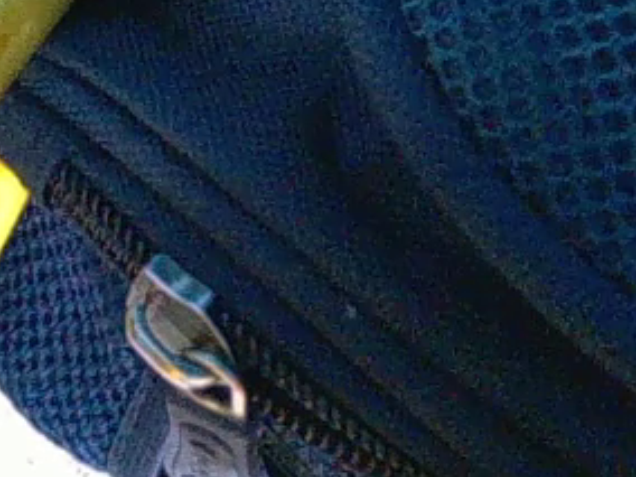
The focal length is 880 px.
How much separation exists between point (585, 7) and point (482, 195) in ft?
0.06

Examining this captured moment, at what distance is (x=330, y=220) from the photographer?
0.09 meters

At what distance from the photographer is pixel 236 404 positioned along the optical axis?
8.8 cm

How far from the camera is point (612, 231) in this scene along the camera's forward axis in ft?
0.26

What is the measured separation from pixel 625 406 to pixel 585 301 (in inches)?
0.42

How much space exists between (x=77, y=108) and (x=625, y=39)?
5.1 centimetres

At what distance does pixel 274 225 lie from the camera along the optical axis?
0.282 ft

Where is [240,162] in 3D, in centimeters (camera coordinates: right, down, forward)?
(-0.8, -0.7, 8.6)

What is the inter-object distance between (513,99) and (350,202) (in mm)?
18

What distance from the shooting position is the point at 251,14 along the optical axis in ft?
0.30

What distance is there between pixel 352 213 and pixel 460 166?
0.039 feet

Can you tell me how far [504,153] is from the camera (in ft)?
0.26

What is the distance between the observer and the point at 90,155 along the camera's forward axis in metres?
0.09

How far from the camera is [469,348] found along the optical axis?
8.4cm

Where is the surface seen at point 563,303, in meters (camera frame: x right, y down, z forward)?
(0.020, 0.005, 0.079)

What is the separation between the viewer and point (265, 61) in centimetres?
9.1

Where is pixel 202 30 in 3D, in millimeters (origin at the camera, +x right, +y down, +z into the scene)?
(-12, -22, 93)

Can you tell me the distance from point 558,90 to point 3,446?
206 mm
